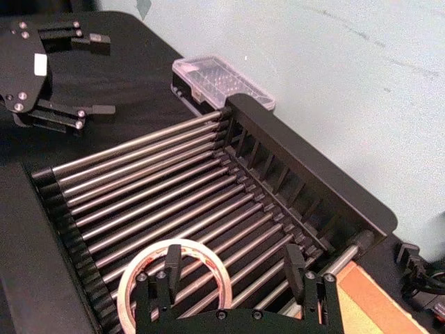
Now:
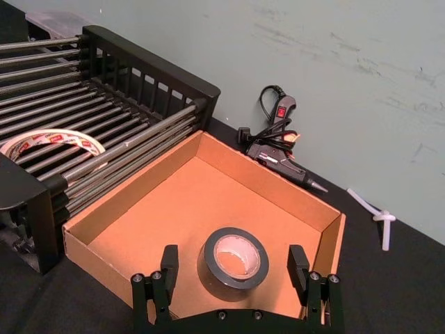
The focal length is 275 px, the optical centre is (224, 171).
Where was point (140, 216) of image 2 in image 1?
out of view
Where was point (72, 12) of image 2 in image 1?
[216, 54]
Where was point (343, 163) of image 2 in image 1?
out of view
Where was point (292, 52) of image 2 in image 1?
out of view
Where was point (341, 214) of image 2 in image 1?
out of view
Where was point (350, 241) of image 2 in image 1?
out of view
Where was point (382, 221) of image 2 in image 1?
out of view
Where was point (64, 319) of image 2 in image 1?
out of view
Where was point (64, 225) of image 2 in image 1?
out of view
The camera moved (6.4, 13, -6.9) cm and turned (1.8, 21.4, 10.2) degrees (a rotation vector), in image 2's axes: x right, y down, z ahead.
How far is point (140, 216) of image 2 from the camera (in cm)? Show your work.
Same point in image 1: out of view, so can't triangulate
Depth ≈ 27.2 cm
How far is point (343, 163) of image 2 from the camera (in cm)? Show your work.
Same point in image 1: out of view, so can't triangulate
Depth ≈ 39.9 cm
